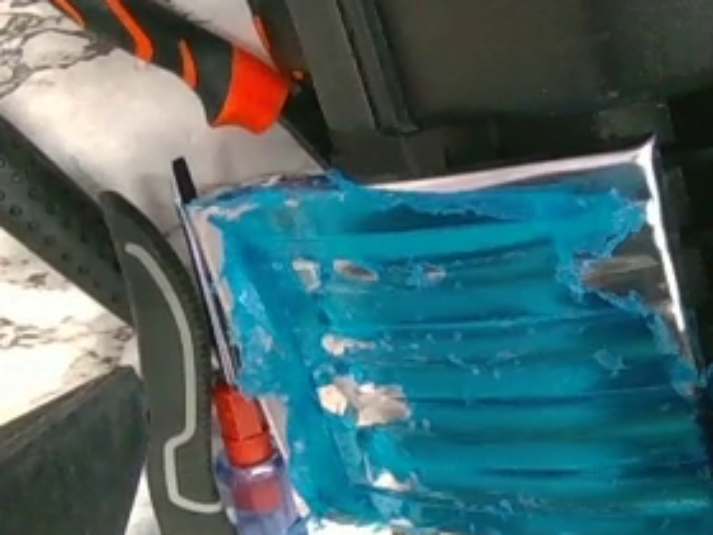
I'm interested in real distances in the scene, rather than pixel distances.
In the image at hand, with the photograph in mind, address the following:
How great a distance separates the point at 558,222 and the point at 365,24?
0.139 feet

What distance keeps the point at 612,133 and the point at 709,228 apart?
19 millimetres

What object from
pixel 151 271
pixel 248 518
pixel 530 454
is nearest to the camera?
pixel 530 454

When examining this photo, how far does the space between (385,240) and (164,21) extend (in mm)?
122

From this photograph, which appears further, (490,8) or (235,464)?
(235,464)

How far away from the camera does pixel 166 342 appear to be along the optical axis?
0.256 m

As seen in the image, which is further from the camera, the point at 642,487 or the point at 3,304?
the point at 3,304

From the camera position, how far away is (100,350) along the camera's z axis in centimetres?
27.4

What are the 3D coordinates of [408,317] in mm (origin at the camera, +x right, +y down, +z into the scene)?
(8, 8, 155)

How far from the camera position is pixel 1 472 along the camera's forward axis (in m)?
0.108

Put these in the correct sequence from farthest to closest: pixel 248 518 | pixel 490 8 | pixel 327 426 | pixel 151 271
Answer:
pixel 248 518
pixel 151 271
pixel 327 426
pixel 490 8

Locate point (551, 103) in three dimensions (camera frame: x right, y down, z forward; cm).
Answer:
(2.6, -2.1, 12.8)

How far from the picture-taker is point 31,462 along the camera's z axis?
116mm

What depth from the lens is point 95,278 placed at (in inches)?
10.09

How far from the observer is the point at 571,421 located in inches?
5.74

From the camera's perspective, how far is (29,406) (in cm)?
27.0

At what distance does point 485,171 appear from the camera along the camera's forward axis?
140mm

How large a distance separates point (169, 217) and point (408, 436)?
130 millimetres

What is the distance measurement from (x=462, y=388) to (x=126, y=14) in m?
0.138

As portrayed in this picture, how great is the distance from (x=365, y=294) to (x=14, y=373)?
5.58 inches

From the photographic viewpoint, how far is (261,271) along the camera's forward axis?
6.79 inches

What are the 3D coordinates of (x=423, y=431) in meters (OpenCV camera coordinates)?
(0.011, 0.027, 0.162)

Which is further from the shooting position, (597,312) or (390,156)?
(390,156)
